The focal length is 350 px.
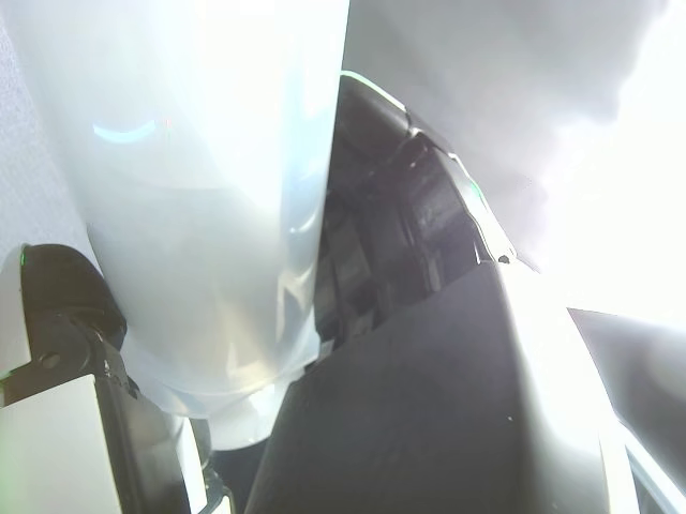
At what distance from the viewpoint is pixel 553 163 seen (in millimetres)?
336

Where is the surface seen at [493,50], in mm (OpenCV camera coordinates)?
(111, -184, 295)

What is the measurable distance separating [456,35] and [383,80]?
0.243 ft

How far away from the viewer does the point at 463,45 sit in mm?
301

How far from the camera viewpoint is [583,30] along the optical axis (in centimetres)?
26.6

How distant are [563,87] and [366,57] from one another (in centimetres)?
17.8

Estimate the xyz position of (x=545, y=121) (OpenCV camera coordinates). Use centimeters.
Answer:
(16.5, -13.2, 31.4)

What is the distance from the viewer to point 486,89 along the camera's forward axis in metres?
0.314

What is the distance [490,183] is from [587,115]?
3.94 inches

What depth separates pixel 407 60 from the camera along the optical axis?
1.057 ft

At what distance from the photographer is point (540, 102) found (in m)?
0.306

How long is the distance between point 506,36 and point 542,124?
82 mm

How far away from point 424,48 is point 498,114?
90 millimetres

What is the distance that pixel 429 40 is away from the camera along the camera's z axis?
30.9cm

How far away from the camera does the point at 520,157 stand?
341 mm

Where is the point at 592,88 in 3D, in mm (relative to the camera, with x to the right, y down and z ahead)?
(191, -149, 287)

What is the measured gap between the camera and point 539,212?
372 millimetres

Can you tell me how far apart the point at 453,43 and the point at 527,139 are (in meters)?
0.110
